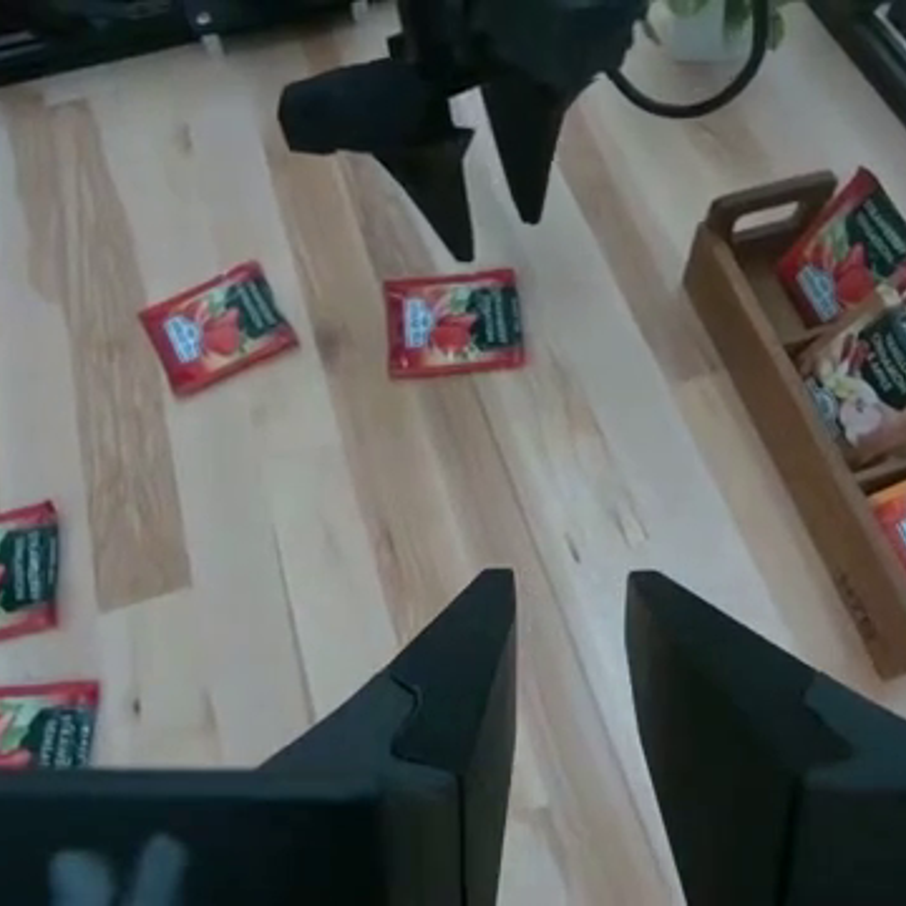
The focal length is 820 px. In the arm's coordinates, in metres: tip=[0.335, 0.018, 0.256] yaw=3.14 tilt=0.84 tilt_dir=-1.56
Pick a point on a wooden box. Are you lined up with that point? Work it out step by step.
Wooden box: at (733, 290)
Going straight down, the gripper lands at: (526, 793)
Error right in the picture ≈ 0.108 m
Error up in the picture ≈ 0.233 m
Picture right, in the arm's axes = (cos(yaw), sin(yaw)) = (cos(3.14), sin(3.14)) = (-1.000, 0.002)
Picture up, in the arm's axes = (-sin(yaw), cos(yaw)) = (-0.002, -1.000)
Move = error right × picture right + error up × picture up = 0.108 × (-1.000, 0.002) + 0.233 × (-0.002, -1.000) = (-0.108, -0.233) m
Goal = tip + move = (0.335, 0.018) + (-0.108, -0.233) = (0.227, -0.215) m
Length of the move = √((-0.108)² + (-0.233)²) = 0.257 m
Lined up (within 0.02 m)? 0.257 ≥ 0.02, so no
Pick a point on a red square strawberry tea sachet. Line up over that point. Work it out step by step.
Red square strawberry tea sachet: at (454, 323)
Going straight down, the gripper lands at: (526, 793)
Error right in the picture ≈ -0.037 m
Error up in the picture ≈ 0.246 m
Picture right, in the arm's axes = (cos(yaw), sin(yaw)) = (cos(3.14), sin(3.14)) = (-1.000, 0.002)
Picture up, in the arm's axes = (-sin(yaw), cos(yaw)) = (-0.002, -1.000)
Move = error right × picture right + error up × picture up = -0.037 × (-1.000, 0.002) + 0.246 × (-0.002, -1.000) = (0.037, -0.246) m
Goal = tip + move = (0.335, 0.018) + (0.037, -0.246) = (0.372, -0.228) m
Length of the move = √(0.037² + (-0.246)²) = 0.249 m
Lined up already (within 0.02 m)? 0.249 ≥ 0.02, so no
